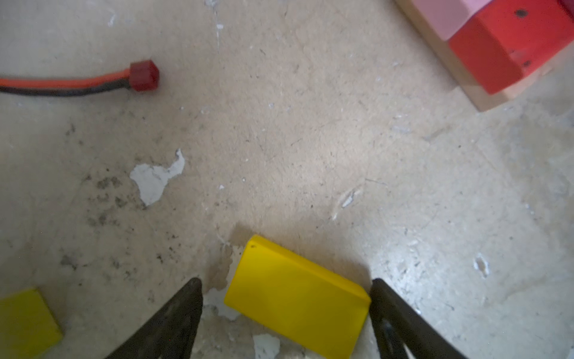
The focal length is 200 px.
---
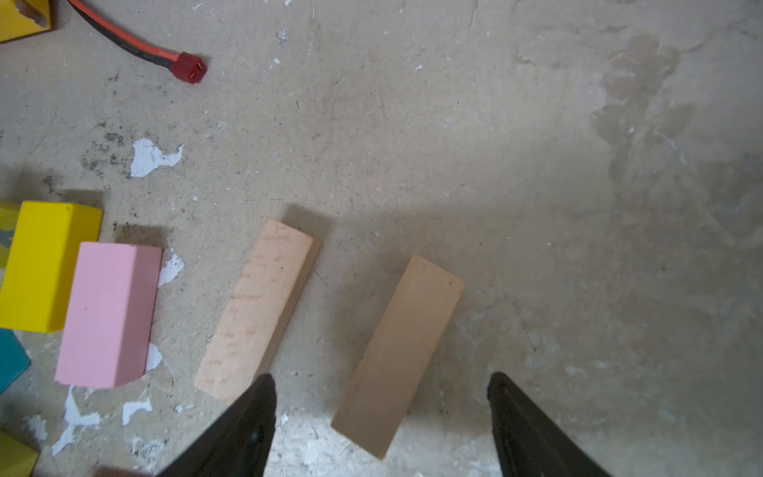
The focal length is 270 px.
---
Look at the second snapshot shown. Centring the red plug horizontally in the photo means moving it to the right.
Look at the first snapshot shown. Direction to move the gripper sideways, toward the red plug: left.
